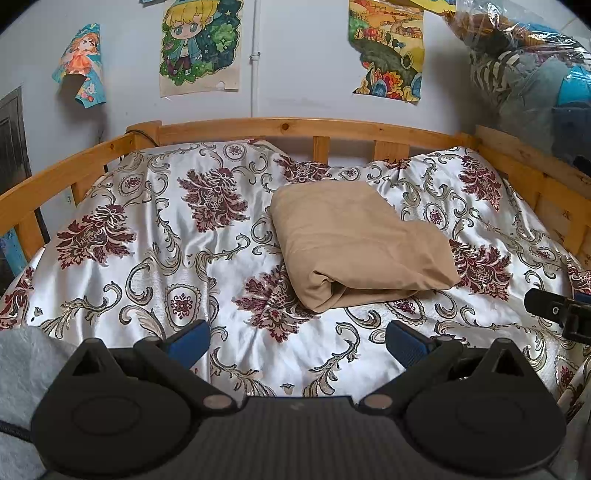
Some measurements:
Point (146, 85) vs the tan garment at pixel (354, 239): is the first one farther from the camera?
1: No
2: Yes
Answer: 2
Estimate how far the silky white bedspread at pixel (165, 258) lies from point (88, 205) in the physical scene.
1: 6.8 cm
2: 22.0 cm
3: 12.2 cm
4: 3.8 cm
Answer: 2
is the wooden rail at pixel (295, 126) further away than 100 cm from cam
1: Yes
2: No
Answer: 2
